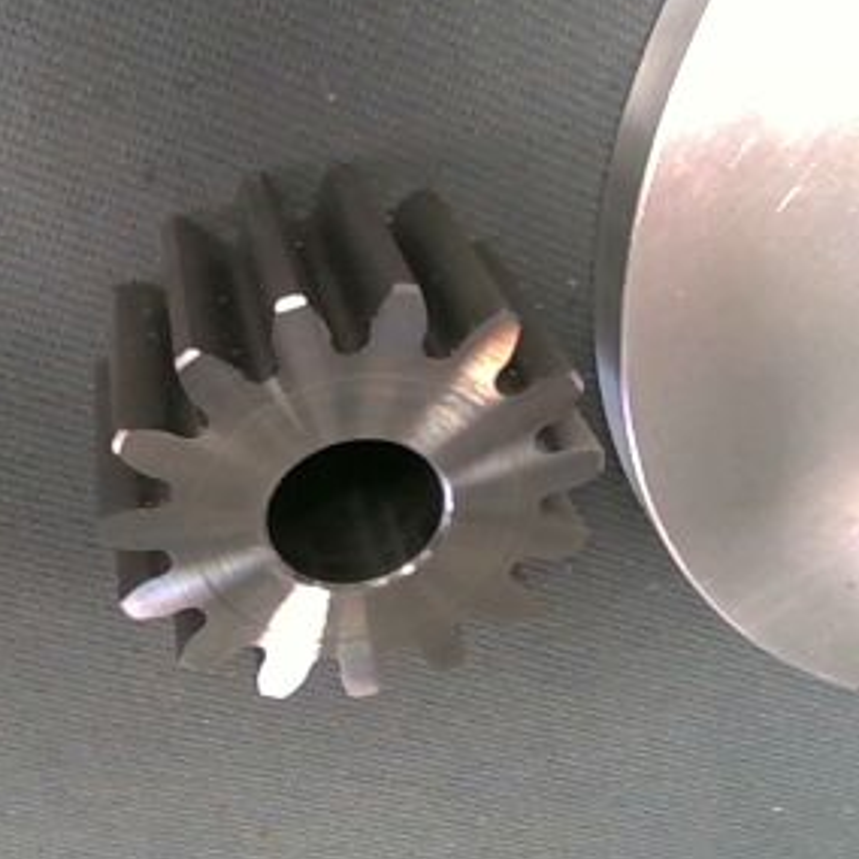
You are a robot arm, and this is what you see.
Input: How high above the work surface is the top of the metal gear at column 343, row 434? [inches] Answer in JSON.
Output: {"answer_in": 1.0}
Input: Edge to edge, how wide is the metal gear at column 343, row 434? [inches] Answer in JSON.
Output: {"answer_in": 1.6}
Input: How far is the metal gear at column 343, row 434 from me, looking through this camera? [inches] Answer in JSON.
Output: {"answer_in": 3.7}
